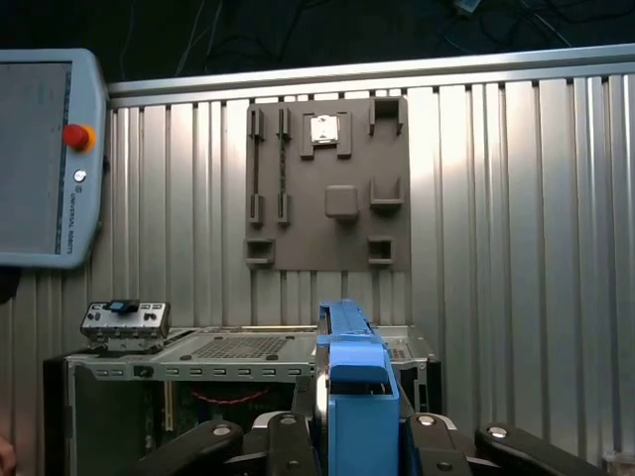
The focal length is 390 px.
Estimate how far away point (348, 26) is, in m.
1.335
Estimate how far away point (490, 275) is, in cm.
47.8
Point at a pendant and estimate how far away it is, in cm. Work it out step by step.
Pixel: (40, 160)
Endpoints: (54, 49), (54, 268)
Span in the image = 268 − 49 = 219 px
True span ≈ 29.7 cm
Distance = focal length × true span ÷ span in the image = 390 × 29.7 ÷ 219 = 52.9 cm
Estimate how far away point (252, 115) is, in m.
0.505
